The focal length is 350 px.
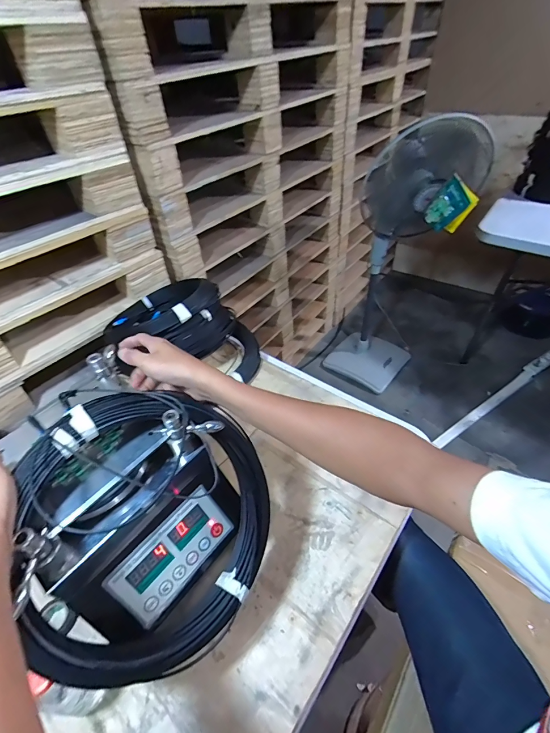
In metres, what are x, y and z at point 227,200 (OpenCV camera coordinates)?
(-0.164, -0.567, 1.192)

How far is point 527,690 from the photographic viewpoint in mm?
457

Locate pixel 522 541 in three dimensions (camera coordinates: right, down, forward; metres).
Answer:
(0.177, 0.125, 0.247)

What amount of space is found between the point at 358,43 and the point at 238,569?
1645 mm

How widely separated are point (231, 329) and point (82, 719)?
74.9 centimetres

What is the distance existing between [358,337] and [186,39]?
1595 millimetres

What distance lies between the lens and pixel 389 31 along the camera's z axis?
144.6 centimetres

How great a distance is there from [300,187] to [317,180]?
0.261ft

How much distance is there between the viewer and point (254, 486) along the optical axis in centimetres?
47.5

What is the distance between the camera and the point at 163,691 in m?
0.464

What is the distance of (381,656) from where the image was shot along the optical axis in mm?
1069

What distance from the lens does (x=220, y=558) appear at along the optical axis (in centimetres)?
55.7

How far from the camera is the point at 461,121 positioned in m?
0.969

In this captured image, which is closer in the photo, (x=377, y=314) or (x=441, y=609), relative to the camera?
(x=441, y=609)

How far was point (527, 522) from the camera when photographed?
250 millimetres

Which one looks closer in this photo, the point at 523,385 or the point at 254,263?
the point at 254,263

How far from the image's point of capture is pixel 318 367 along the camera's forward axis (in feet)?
6.484

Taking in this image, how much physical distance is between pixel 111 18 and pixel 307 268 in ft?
3.897

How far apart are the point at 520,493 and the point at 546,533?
0.031 m

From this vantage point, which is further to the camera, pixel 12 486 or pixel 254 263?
pixel 254 263

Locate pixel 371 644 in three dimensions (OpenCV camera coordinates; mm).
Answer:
(304, 880, 1093)

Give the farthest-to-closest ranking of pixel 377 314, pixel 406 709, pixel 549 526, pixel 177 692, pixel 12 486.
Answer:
pixel 377 314, pixel 406 709, pixel 177 692, pixel 12 486, pixel 549 526

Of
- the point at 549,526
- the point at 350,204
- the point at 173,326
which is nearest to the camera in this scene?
the point at 549,526
